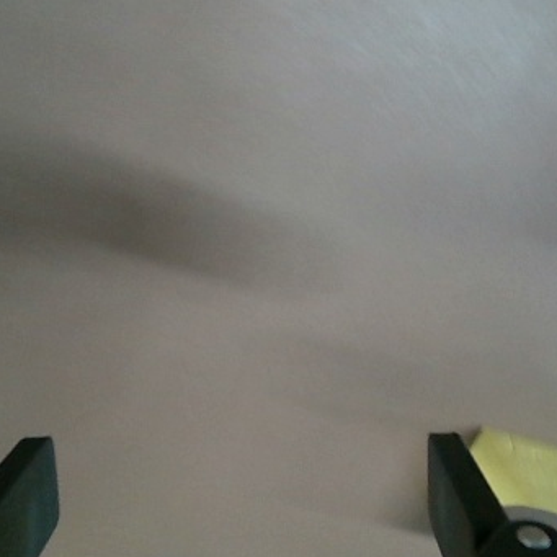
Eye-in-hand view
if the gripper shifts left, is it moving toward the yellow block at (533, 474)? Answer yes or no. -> no
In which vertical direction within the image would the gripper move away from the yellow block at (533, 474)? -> up
